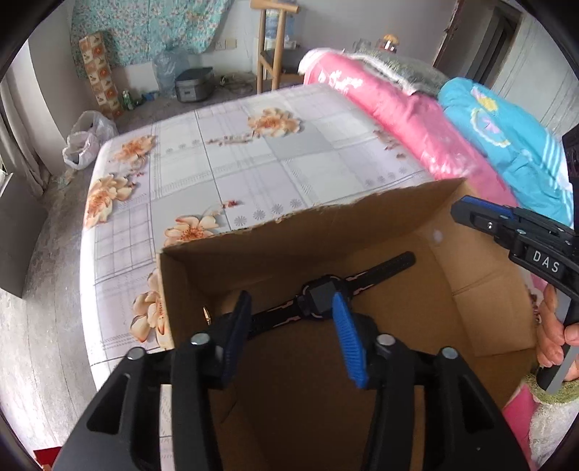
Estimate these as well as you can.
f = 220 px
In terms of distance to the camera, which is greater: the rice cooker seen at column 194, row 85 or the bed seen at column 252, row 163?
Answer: The rice cooker is further.
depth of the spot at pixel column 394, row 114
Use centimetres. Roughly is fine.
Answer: Approximately 39 centimeters.
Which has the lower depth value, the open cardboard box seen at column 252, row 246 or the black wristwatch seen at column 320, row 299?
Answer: The open cardboard box is in front.
